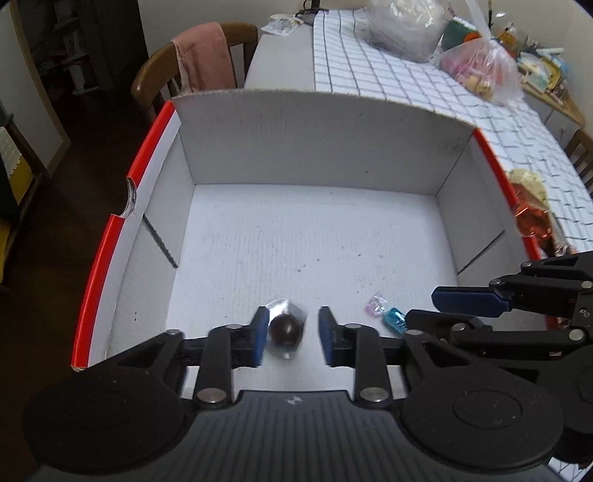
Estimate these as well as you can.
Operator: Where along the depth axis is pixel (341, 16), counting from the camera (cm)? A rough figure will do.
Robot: Looks like 60 centimeters.
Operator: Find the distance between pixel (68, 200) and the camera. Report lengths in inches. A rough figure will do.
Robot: 45 inches or so.
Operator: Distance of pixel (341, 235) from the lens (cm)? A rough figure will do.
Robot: Its depth is about 26 centimeters.
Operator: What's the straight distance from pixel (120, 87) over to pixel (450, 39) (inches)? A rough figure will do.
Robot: ~96 inches
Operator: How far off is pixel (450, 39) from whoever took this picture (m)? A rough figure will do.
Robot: The depth is 0.49 meters.
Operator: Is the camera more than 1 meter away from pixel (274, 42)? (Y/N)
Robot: N
